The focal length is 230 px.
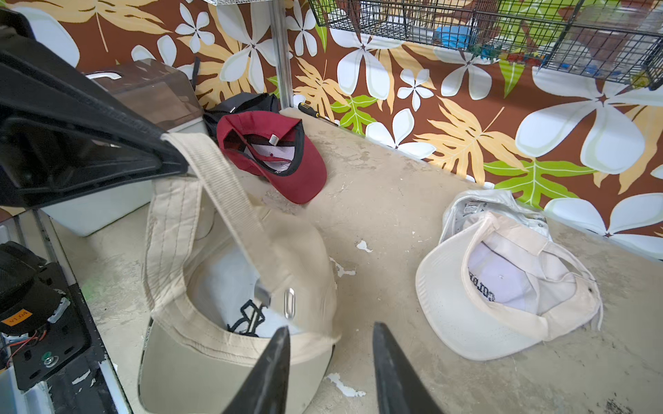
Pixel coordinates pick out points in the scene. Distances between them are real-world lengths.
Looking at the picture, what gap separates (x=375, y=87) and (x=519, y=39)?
328 millimetres

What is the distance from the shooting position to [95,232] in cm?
47.3

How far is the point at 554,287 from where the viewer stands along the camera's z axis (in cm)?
39.6

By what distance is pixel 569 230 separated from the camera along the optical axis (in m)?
0.49

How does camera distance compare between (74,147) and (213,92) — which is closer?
(74,147)

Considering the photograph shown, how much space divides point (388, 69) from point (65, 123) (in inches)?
25.95

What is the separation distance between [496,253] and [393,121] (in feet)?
1.41

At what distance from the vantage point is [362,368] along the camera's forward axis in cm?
31.9

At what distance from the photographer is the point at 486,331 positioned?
33.9 centimetres

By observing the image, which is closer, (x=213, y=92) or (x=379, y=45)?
(x=379, y=45)

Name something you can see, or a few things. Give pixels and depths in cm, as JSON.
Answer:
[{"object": "strap", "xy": [229, 200], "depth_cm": 12.3}]

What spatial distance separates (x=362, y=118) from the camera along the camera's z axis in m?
0.75

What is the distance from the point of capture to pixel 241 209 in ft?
0.42

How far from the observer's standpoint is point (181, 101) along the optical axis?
49.7cm

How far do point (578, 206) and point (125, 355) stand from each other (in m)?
0.87

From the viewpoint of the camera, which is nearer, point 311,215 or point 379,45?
point 311,215

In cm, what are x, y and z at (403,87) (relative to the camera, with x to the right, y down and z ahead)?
(19.5, -29.6, 61.8)

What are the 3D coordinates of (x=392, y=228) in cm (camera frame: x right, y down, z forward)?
(13.1, 4.2, 48.4)
